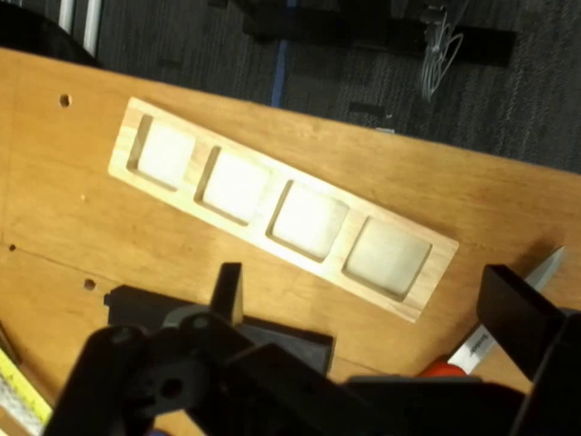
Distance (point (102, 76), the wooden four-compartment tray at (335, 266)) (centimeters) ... 20
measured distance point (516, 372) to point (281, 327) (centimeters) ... 14
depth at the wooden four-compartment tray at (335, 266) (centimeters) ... 27
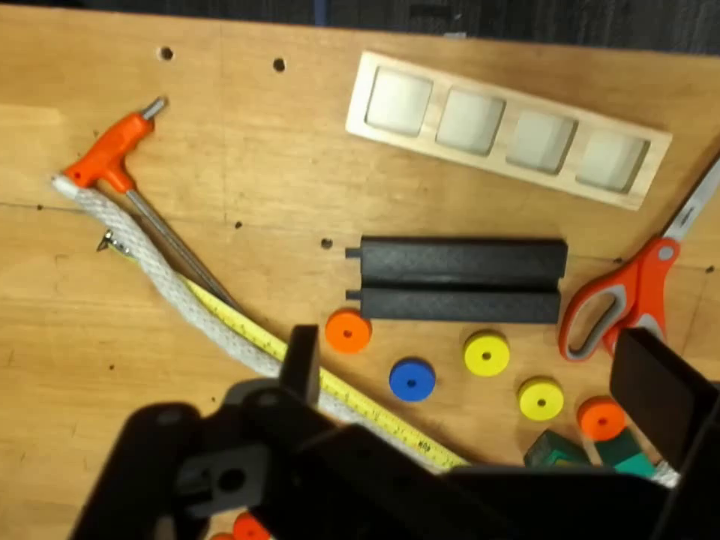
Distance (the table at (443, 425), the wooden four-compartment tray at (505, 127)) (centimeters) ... 26
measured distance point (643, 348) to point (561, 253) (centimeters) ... 28
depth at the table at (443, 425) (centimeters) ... 48
